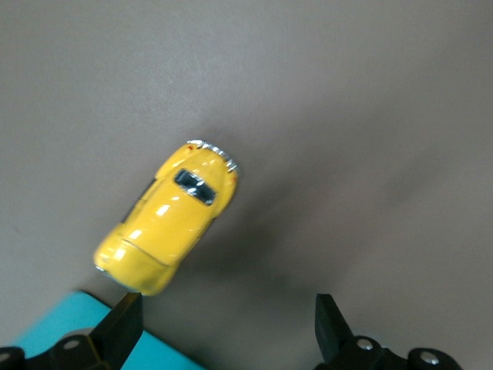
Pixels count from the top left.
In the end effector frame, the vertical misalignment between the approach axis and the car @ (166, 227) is 41mm up.
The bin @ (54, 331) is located 93mm from the end effector's fingertips.
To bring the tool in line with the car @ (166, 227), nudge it left.
